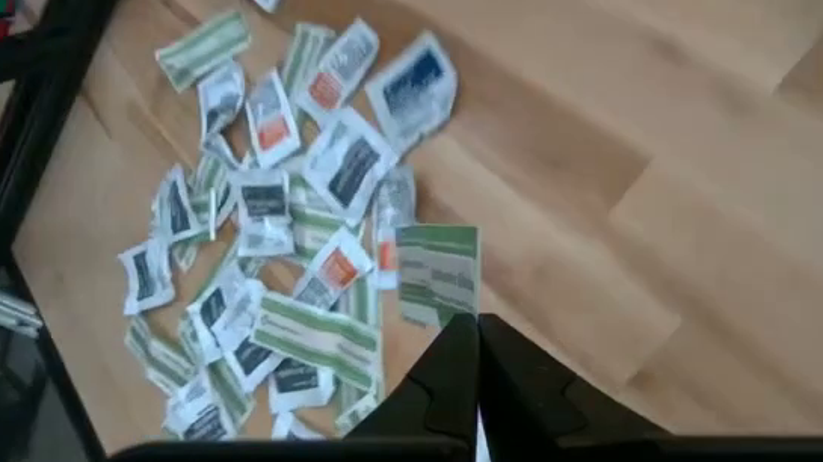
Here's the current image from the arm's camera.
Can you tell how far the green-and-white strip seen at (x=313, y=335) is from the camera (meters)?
0.28

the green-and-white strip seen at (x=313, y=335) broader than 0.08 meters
nope

